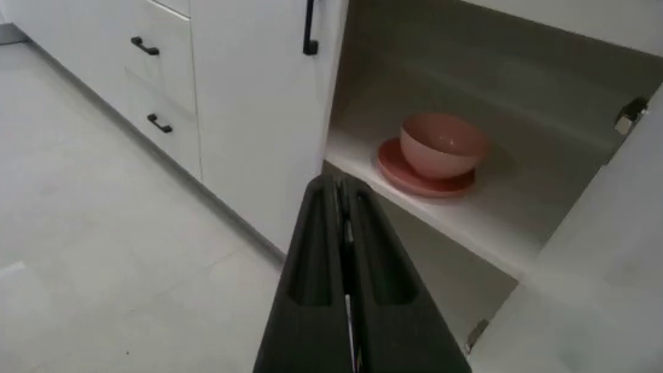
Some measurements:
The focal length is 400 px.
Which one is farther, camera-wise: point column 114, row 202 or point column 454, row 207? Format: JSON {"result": "point column 114, row 202"}
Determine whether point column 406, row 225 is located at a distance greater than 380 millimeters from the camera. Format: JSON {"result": true}
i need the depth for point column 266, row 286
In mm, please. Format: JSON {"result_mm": 893}
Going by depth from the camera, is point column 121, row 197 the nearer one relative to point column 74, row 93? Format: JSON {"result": true}
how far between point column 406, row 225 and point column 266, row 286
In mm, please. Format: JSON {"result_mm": 349}
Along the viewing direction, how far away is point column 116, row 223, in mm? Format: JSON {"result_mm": 1004}
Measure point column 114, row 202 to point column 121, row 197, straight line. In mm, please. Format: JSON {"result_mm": 26}
